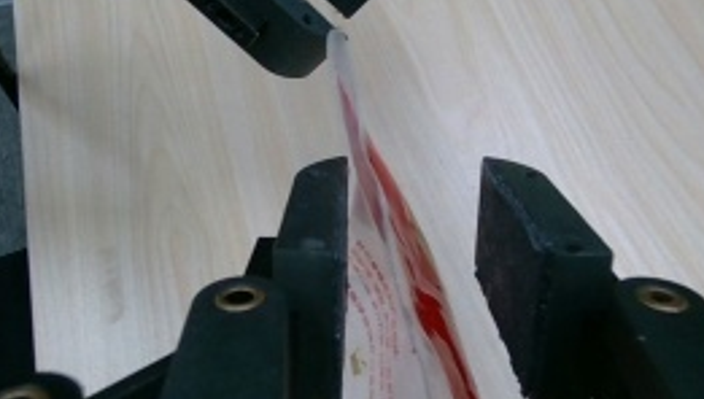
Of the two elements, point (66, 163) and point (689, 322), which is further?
point (66, 163)

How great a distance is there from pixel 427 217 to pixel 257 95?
4.70 inches

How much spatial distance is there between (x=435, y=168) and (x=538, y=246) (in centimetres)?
24.6

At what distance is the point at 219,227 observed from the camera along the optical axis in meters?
0.302

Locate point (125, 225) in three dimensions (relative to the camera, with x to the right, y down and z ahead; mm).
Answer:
(-115, 13, 301)

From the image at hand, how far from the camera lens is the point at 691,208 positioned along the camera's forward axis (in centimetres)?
31.6

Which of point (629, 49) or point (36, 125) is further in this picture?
point (629, 49)

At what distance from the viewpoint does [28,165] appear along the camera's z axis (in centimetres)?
31.2

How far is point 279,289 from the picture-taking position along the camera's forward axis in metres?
0.071

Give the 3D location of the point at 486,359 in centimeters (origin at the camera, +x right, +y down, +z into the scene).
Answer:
(6.4, 7.6, 28.0)

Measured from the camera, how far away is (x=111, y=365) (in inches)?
10.76

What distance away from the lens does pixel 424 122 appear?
332mm

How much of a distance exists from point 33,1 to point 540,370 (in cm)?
38.4

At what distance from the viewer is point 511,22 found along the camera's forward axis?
36.5cm

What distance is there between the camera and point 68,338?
0.277 meters

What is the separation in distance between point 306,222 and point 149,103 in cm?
27.7
